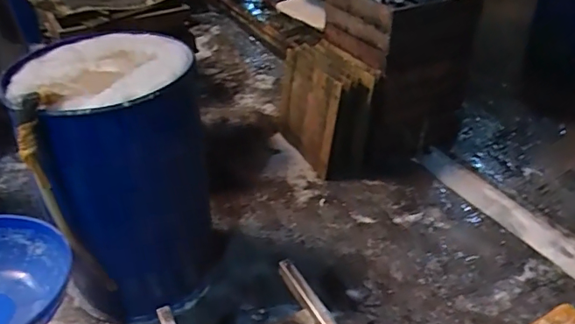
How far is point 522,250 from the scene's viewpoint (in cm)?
203.9

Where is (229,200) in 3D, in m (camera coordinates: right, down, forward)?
(-0.261, 0.171, 2.195)

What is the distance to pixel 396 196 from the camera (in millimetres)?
2426

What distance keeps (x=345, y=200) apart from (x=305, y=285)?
0.932 m

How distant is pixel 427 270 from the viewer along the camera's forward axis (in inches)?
78.41

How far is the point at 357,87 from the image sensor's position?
2302mm

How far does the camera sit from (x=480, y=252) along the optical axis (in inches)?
80.98

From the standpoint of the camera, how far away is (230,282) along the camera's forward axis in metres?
1.867

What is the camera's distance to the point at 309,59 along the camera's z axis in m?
2.617

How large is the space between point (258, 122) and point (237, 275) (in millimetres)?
1232

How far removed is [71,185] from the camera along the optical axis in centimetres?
137.4

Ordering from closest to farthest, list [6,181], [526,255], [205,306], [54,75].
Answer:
[54,75] < [205,306] < [526,255] < [6,181]

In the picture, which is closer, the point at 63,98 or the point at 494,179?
the point at 63,98

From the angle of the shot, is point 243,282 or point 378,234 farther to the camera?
point 378,234

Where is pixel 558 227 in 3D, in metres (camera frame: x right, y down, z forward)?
(1.205, 0.289, 2.217)

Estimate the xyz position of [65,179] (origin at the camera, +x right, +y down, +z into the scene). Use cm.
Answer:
(-63.4, 4.9, 137.4)

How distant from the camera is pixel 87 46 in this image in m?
1.557

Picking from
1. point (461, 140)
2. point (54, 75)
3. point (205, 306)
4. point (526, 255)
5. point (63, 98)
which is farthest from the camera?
point (461, 140)

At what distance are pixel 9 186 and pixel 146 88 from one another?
149.2 cm

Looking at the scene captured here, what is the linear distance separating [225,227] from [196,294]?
0.443 metres

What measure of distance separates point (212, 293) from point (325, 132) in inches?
39.63

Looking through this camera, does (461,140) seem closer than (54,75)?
No

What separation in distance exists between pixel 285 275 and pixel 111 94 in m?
0.700
